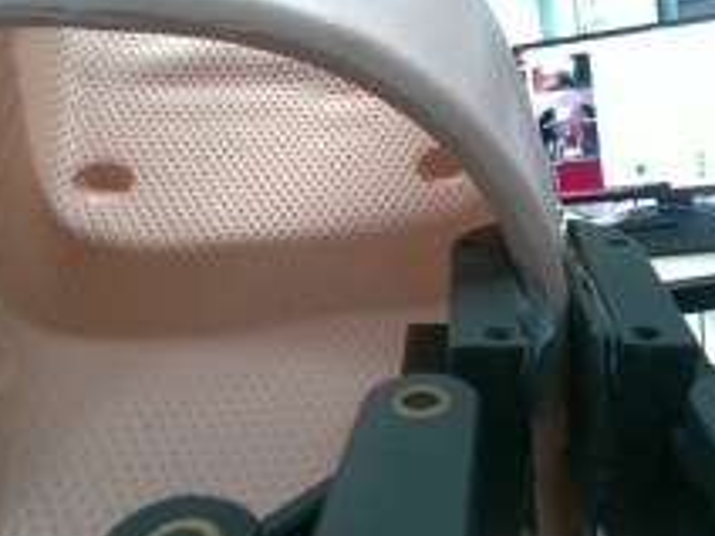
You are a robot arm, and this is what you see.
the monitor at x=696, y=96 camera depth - 1403 millimeters
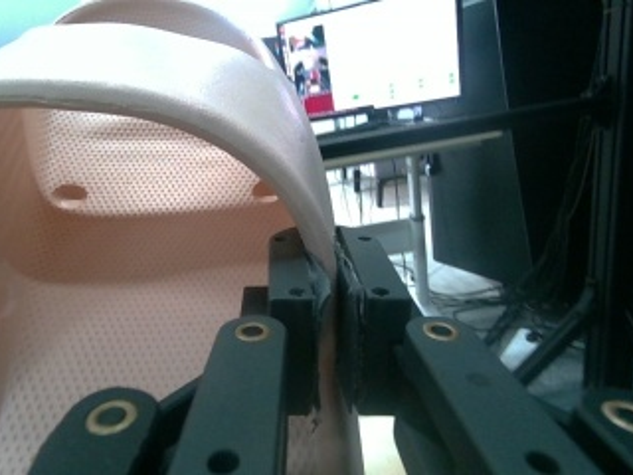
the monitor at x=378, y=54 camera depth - 1478 millimeters
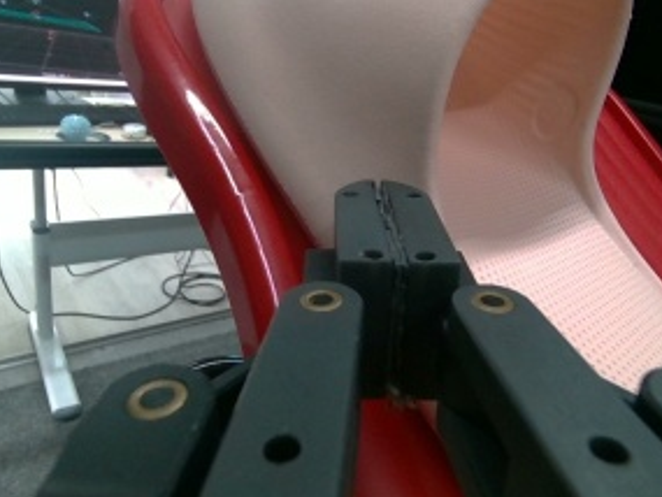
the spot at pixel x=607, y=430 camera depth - 54 millimeters
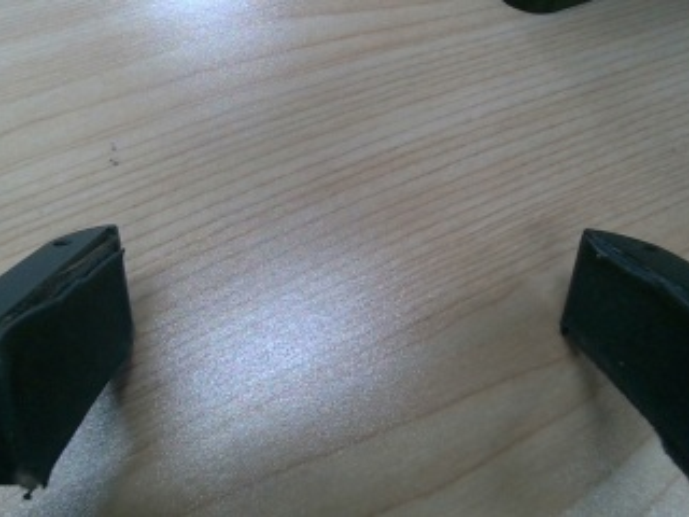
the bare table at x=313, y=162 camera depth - 112 millimeters
